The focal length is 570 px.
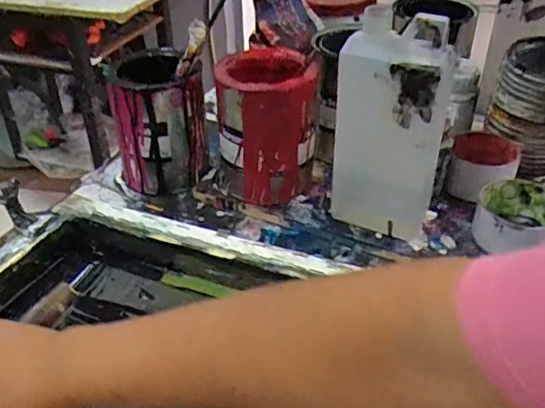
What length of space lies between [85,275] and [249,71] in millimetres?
278

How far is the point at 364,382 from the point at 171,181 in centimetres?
45.4

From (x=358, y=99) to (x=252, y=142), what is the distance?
13.0cm

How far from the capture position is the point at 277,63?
2.053 ft

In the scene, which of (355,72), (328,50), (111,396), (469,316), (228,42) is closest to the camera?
(469,316)

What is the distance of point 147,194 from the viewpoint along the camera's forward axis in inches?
26.91

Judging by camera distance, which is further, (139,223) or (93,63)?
(93,63)

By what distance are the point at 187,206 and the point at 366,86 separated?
0.300 metres

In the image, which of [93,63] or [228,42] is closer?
[93,63]

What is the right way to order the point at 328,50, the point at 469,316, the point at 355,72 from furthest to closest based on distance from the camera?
the point at 328,50, the point at 355,72, the point at 469,316

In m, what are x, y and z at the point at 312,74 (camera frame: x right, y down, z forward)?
(0.044, -0.143, 0.626)

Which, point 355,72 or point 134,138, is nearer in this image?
point 355,72

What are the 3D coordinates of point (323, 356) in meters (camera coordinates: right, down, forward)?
(0.026, 0.078, 0.292)

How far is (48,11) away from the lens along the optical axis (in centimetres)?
155.4

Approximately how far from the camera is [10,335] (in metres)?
0.367

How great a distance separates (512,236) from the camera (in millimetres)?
554

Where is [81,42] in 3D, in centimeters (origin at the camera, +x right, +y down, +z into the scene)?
(-54.6, -46.1, 161.4)

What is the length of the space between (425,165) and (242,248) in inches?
7.44

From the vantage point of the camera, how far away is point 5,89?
1887 millimetres

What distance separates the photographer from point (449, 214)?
624mm

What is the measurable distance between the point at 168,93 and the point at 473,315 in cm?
44.6

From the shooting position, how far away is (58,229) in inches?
22.84

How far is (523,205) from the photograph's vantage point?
0.601 meters
